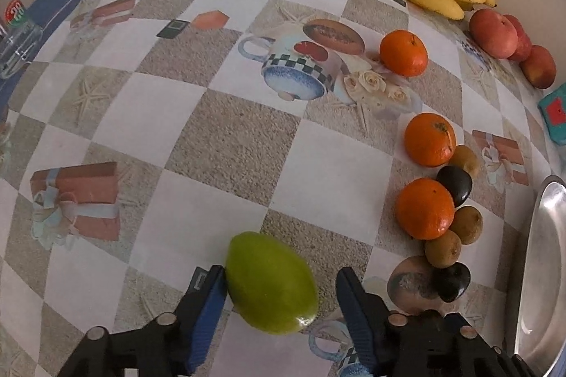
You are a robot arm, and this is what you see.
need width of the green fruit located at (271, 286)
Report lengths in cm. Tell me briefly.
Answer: Just about 3.7 cm.
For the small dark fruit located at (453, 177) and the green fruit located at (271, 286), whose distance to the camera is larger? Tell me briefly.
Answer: It would be the small dark fruit.
